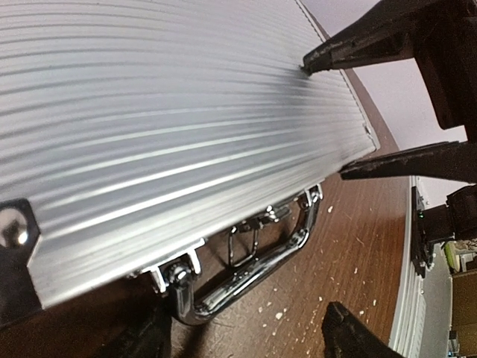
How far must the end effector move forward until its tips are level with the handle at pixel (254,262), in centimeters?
Around 3.9cm forward.
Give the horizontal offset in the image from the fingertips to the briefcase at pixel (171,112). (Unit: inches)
My estimate is 0.7in to the left.
